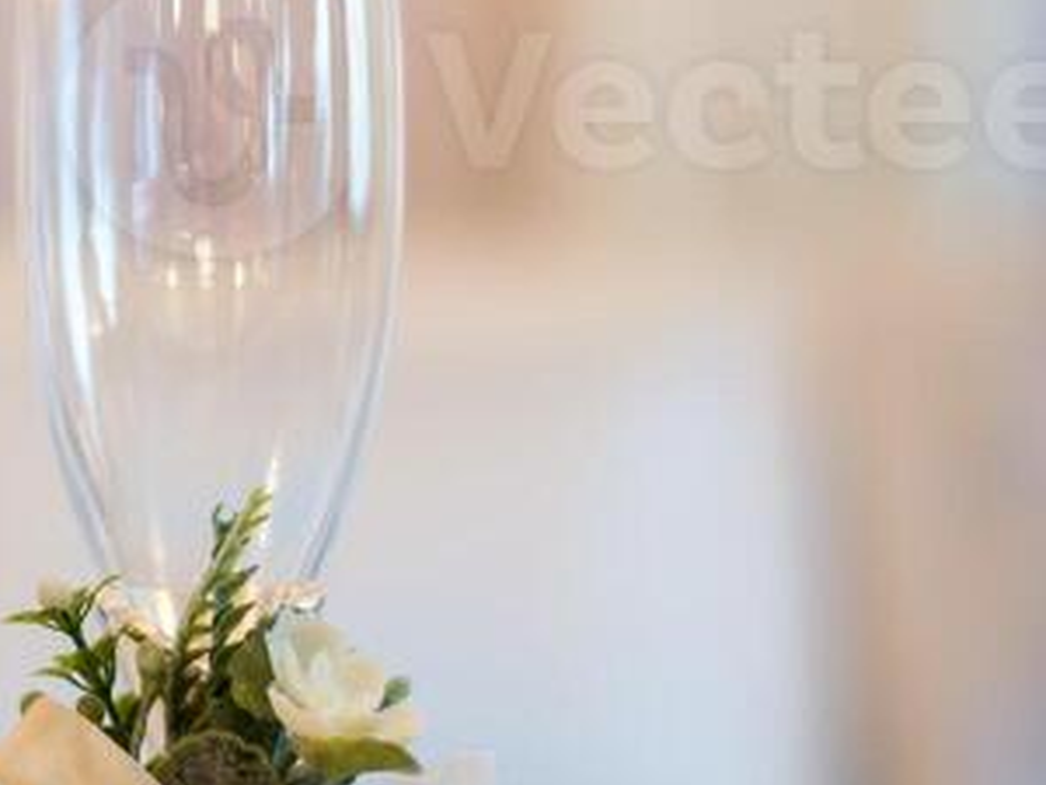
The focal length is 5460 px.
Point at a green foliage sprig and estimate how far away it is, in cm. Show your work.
Pixel: (221, 703)
Edges: (15, 622), (406, 741)
Span in pixels = √((406 − 15)² + (741 − 622)²) = 409 px
Actual span ≈ 5.1 cm
Distance = focal length × actual span ÷ span in pixels = 5460 × 5.1 ÷ 409 = 68.1 cm
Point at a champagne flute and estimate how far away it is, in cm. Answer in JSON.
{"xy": [214, 340], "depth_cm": 67.9}
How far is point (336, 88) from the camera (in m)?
0.677
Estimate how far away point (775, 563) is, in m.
1.078
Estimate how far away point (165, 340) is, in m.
0.680
